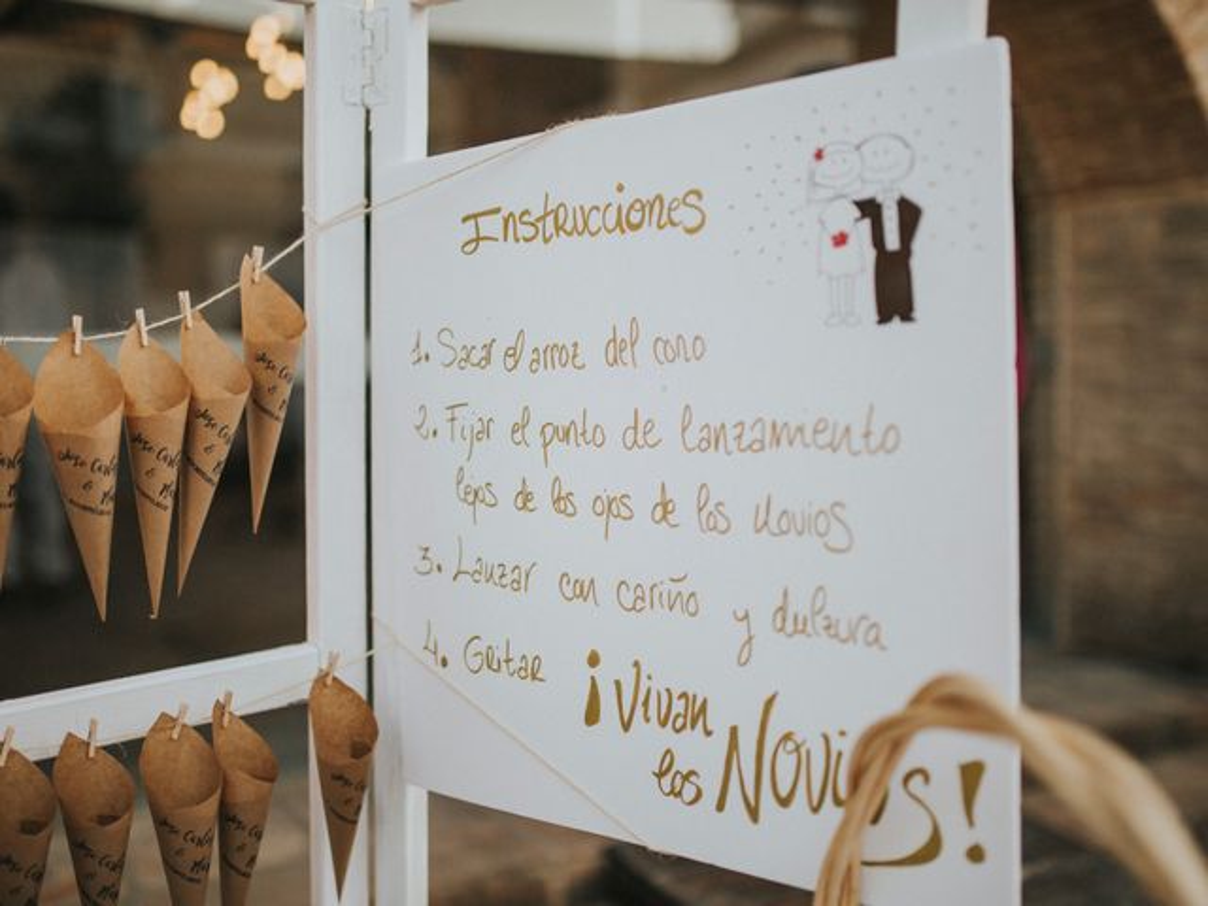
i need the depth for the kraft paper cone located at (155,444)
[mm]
It's roughly 1072 millimetres from the lens.
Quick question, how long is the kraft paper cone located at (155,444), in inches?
close to 7.5 inches
